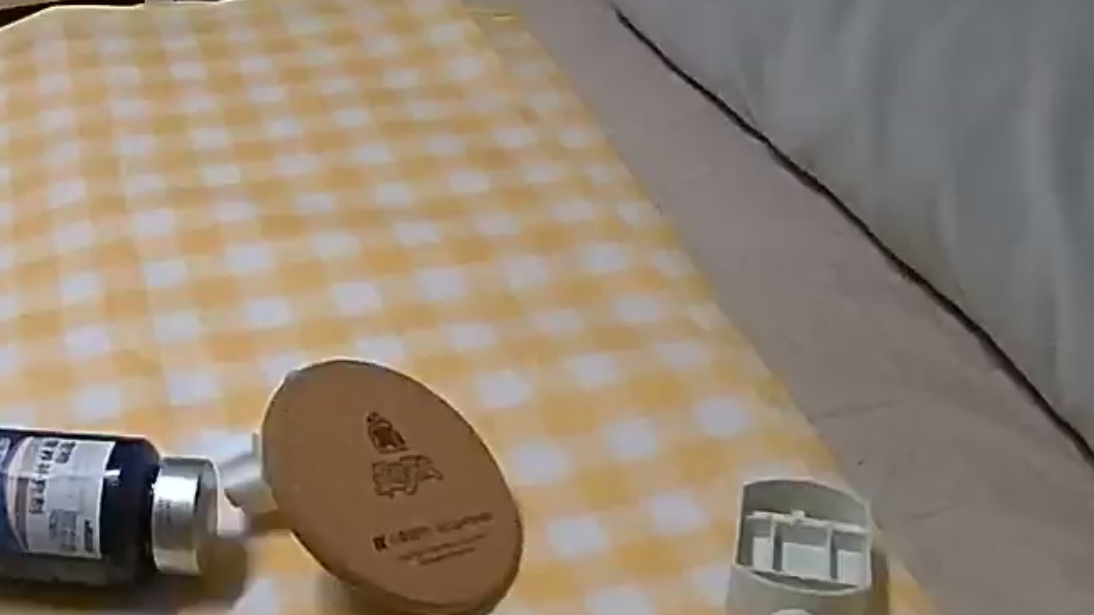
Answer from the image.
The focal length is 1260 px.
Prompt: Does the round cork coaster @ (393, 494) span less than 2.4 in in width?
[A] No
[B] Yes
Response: A

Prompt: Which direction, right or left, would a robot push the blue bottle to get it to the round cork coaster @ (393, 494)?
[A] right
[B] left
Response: A

